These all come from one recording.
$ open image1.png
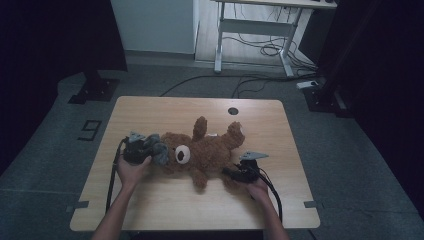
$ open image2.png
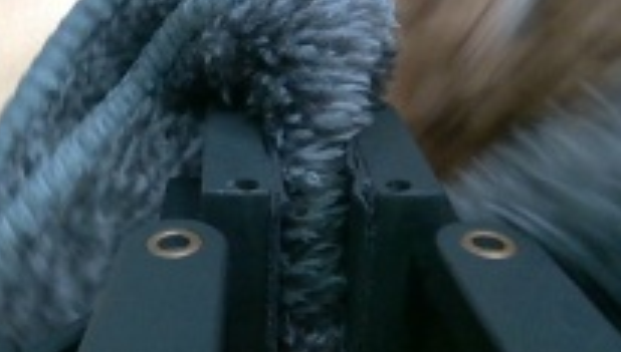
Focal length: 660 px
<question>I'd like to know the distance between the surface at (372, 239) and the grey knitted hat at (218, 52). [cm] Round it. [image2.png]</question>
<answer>about 4 cm</answer>
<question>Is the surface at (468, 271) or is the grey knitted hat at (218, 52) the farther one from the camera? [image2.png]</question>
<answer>the grey knitted hat at (218, 52)</answer>
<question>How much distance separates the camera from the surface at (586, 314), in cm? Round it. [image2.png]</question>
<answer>about 7 cm</answer>
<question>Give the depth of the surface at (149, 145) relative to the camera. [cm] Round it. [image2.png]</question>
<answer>about 11 cm</answer>
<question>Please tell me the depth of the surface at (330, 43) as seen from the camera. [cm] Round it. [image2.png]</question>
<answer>about 10 cm</answer>
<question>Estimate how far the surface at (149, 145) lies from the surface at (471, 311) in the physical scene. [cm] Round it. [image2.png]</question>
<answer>about 6 cm</answer>
